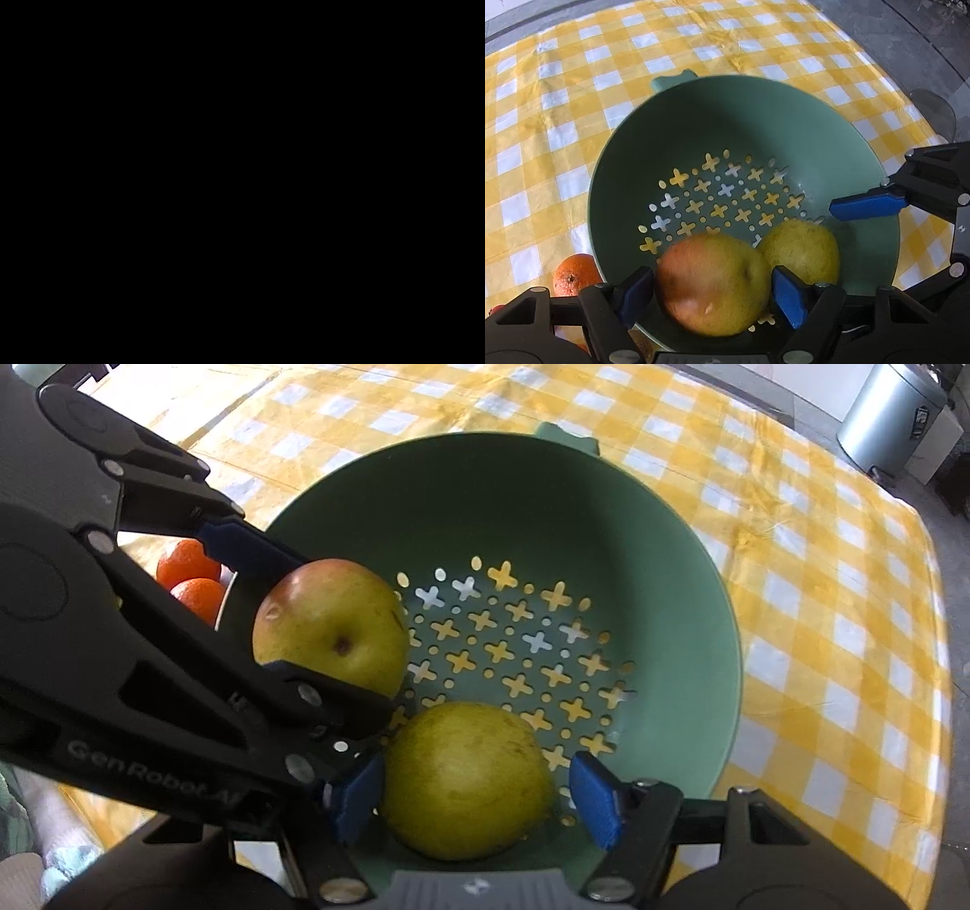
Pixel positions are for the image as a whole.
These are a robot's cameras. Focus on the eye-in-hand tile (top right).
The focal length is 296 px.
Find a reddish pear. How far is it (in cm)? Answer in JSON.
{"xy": [712, 285], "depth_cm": 12.7}
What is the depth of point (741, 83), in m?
0.21
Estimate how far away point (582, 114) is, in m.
0.27
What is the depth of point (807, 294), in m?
0.10
